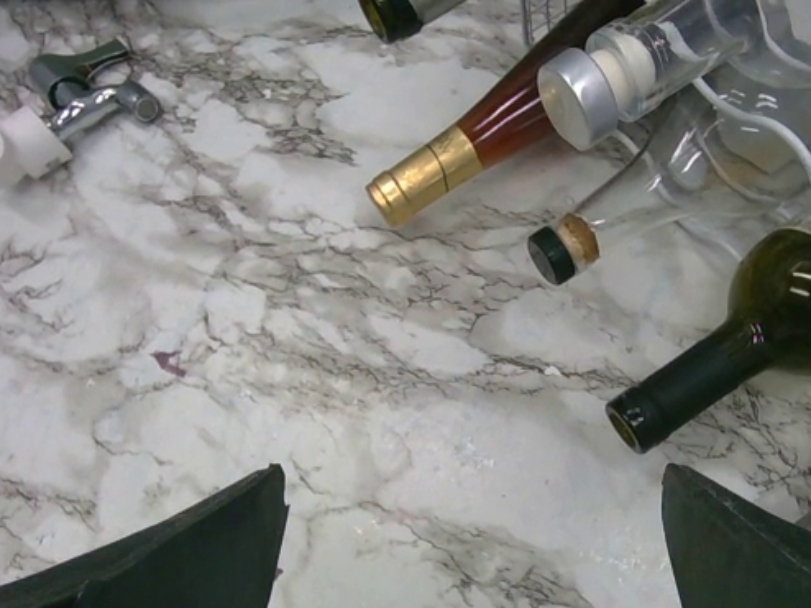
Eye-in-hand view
jaw tips to the dark green bottle seen at <810, 308> forward along the approach axis ... 135 millimetres
side offset from the jaws to the amber bottle seen at <508, 122> ... 14 millimetres to the right
the dark green bottle seen at <810, 308> lateral position vs fingertips ... 148 millimetres to the right
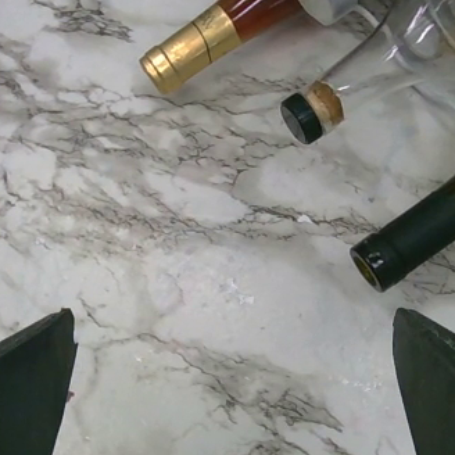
jaw tips to the amber bottle forward along the approach axis ... 259 millimetres
side offset from the jaws to the amber bottle ... 11 millimetres to the right
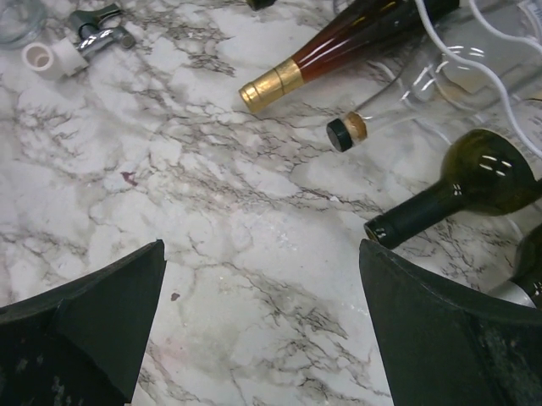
jaw tips to the amber bottle seen at <369, 25> forward along the approach axis ... 249 millimetres
side offset from the jaws to the dark green bottle seen at <489, 172> ... 170 millimetres to the right
